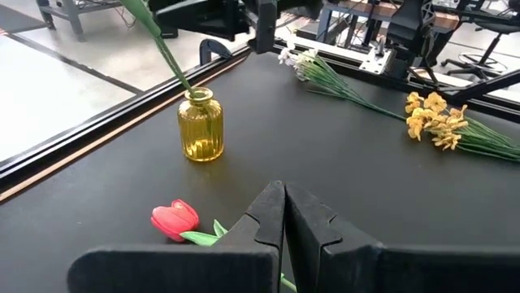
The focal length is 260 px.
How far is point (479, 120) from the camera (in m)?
0.532
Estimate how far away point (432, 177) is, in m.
0.399
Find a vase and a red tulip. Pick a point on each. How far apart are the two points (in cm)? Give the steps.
Vase: pixel (199, 112), depth ≈ 34.2 cm
Red tulip: pixel (174, 219), depth ≈ 27.4 cm
Difference across the image ≈ 12.0 cm
Depth difference = 34.2 − 27.4 = 6.8 cm
Straight-line distance = √(difference across the image² + depth difference²) = √(12.0² + 6.8²) = 13.8 cm
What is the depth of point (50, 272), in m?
0.253
